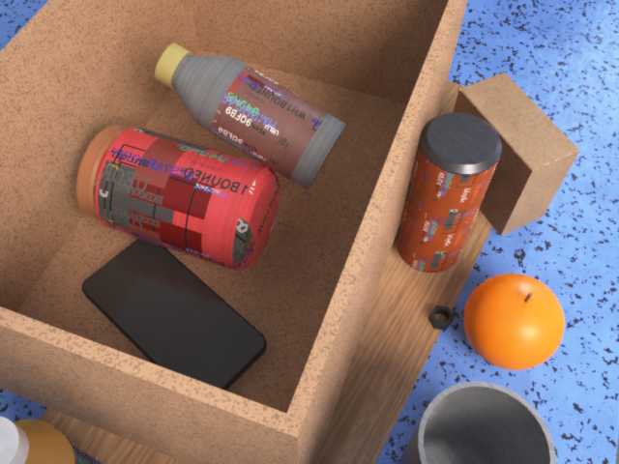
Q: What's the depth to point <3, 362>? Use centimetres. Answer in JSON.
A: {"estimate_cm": 36.1}
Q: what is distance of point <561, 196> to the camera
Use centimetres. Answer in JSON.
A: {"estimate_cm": 54.5}
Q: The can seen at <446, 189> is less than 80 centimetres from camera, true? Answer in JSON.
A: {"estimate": true}
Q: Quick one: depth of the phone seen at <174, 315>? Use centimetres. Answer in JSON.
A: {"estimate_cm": 46.7}
